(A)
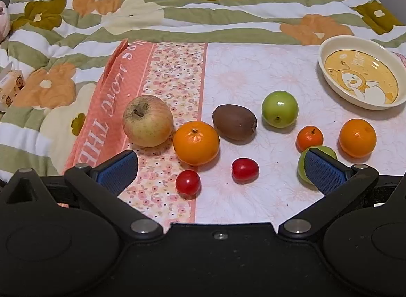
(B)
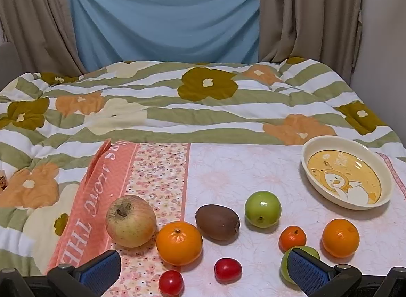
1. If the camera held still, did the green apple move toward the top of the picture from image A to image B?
No
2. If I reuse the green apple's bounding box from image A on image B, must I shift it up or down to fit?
Down
